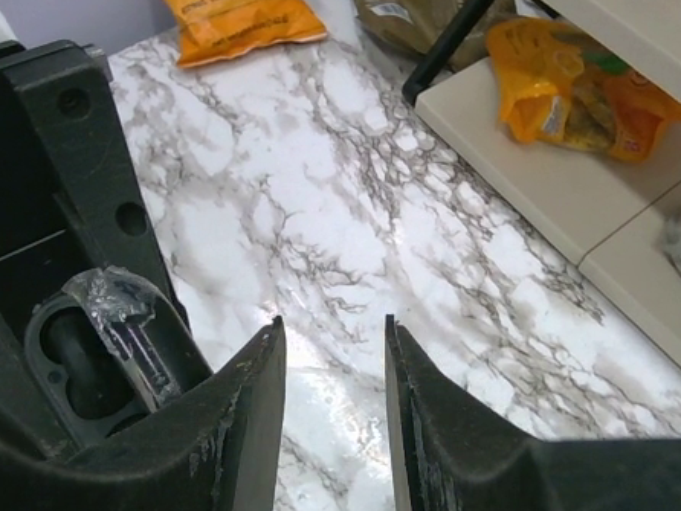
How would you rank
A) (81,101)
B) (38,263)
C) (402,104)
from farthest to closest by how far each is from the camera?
(402,104)
(38,263)
(81,101)

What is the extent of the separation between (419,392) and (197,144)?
0.56m

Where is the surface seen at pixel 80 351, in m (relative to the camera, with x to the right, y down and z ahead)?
(-0.063, 0.023, 0.145)

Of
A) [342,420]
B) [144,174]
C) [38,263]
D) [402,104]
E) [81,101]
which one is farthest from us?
[402,104]

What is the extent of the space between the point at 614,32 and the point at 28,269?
35.5 centimetres

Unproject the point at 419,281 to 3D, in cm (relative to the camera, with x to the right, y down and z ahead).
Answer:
(7.1, 2.3, 53.6)

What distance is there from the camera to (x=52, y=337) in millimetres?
147

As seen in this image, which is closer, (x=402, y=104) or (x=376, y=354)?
(x=376, y=354)

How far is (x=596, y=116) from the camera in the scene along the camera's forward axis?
54.1 cm

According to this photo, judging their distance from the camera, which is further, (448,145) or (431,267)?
(448,145)

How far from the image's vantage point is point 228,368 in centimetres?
11.2

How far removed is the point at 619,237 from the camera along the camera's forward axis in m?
0.52

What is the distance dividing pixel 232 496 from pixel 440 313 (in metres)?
0.45

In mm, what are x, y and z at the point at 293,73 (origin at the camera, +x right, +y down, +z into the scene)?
(-51, -200, 663)

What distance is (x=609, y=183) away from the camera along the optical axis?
55.2 centimetres

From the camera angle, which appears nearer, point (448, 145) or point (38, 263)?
point (38, 263)

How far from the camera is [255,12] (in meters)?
0.66

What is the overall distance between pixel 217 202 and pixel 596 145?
0.36 metres

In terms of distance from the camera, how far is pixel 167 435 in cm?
8.1

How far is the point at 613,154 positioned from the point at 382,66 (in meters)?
0.26

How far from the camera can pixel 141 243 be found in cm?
16.6

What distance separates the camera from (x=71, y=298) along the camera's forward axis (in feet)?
0.49

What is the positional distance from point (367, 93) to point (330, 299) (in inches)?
9.69
